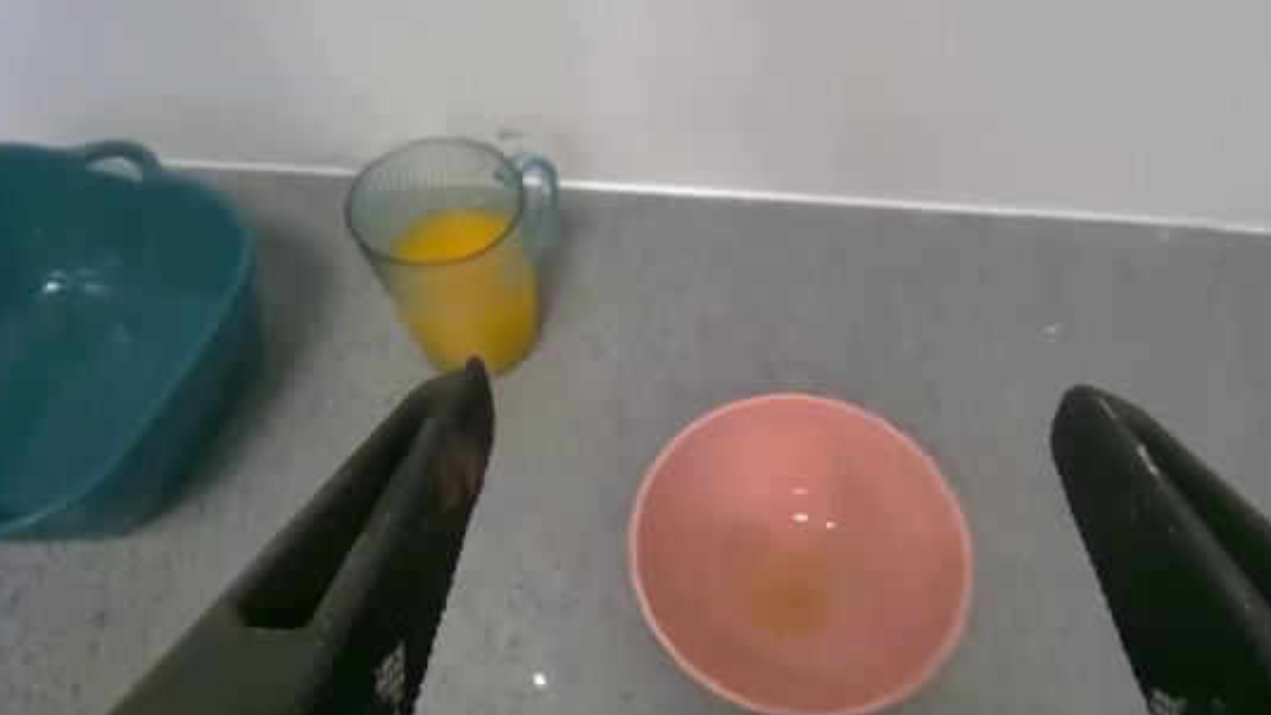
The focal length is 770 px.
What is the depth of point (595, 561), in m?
0.40
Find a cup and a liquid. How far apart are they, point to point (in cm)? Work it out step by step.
Cup: pixel (452, 203), depth ≈ 41.0 cm
Liquid: pixel (466, 300), depth ≈ 38.2 cm
Difference in the image plane ≈ 5.9 cm
Depth difference = 41.0 - 38.2 = 2.8 cm
Total distance = √(difference in the image plane² + depth difference²) = √(5.9² + 2.8²) = 6.5 cm
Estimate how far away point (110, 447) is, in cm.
41.1
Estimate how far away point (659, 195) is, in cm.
52.5
